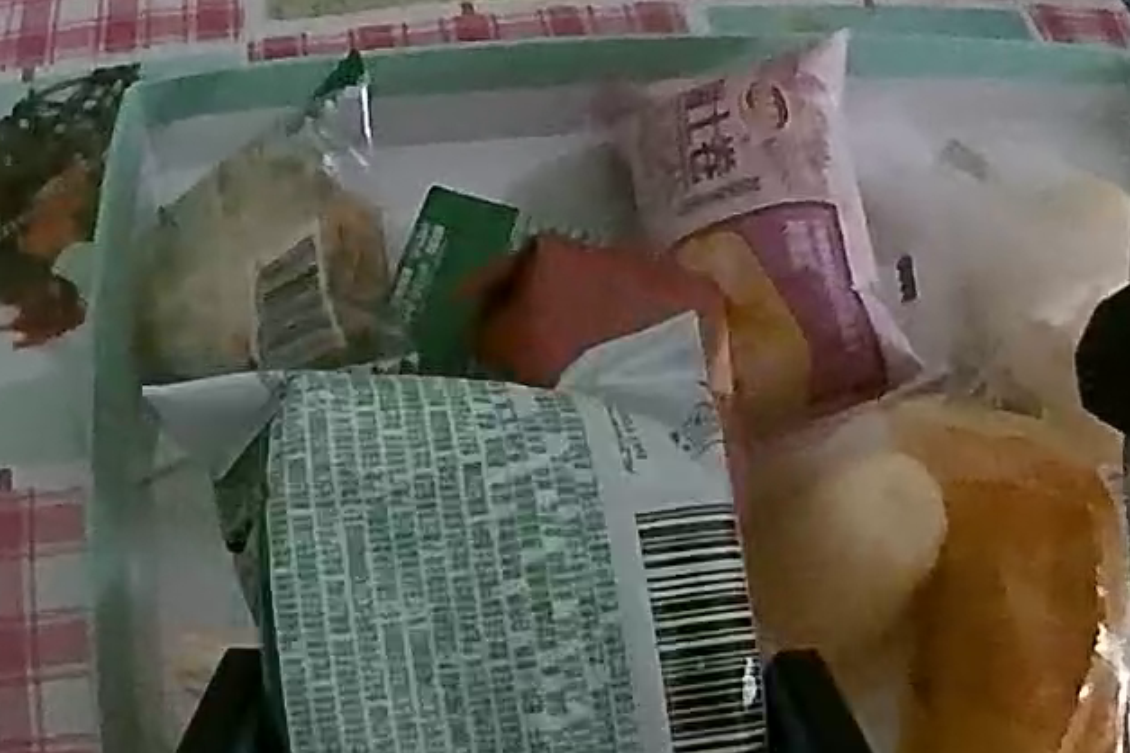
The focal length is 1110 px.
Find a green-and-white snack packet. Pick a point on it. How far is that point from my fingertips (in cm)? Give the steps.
Where the fingertips would meet: at (510, 682), depth ≈ 13.1 cm
Green-and-white snack packet: at (492, 584), depth ≈ 10.6 cm
Forward = object depth − fingertip depth = 10.6 − 13.1 = -2.5 cm
Right of the fingertips ≈ -0.2 cm
Down from the fingertips ≈ -1.6 cm
Total distance = √(forward² + right² + down²) = √((-2.5)² + (-0.2)² + (-1.6)²) = 3.0 cm
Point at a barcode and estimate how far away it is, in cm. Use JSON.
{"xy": [692, 559], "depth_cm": 10.9}
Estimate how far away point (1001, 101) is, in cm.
28.7
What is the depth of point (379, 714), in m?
0.100
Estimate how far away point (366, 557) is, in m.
0.106
